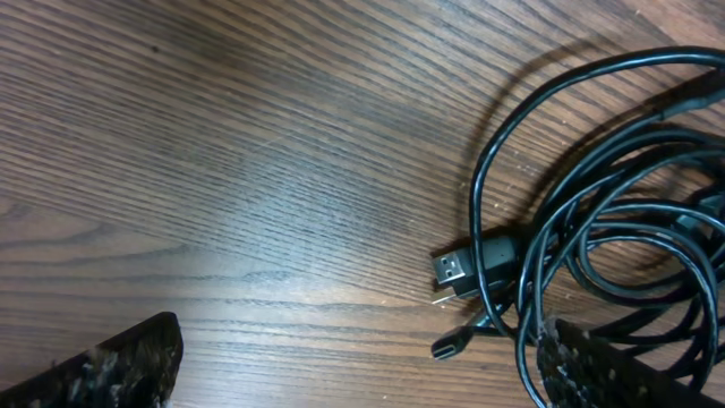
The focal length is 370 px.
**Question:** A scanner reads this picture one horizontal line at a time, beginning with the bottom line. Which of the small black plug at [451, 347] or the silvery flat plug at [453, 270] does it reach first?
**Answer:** the small black plug

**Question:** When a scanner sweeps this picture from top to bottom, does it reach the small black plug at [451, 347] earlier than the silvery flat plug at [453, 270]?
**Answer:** no

